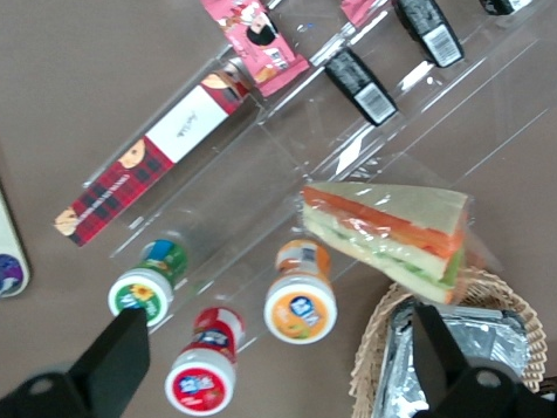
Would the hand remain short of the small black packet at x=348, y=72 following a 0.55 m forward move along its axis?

No.

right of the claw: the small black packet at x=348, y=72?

Yes.

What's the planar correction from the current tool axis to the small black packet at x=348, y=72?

Right: 0.038 m / up: 0.094 m.

